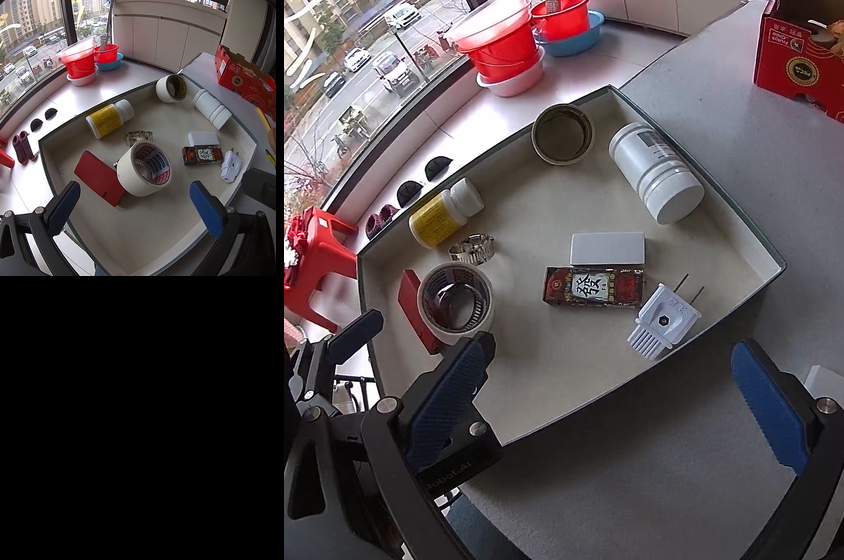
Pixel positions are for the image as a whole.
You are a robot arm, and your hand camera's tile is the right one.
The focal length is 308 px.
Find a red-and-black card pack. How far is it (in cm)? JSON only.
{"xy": [594, 288], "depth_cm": 19.4}
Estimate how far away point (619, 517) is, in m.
0.15
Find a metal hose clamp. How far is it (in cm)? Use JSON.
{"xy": [472, 248], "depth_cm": 22.3}
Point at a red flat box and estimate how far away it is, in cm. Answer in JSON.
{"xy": [412, 311], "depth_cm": 20.8}
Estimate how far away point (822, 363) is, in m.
0.16
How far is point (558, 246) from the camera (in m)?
0.22
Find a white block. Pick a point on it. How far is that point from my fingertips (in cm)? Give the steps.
Where the fingertips would meet: at (610, 337), depth ≈ 12.9 cm
White block: at (608, 250), depth ≈ 20.3 cm
Forward = object depth - fingertip depth = 20.3 - 12.9 = 7.4 cm
Right of the fingertips ≈ -0.1 cm
Down from the fingertips ≈ -3.8 cm
Total distance = √(forward² + right² + down²) = √(7.4² + (-0.1)² + (-3.8)²) = 8.3 cm
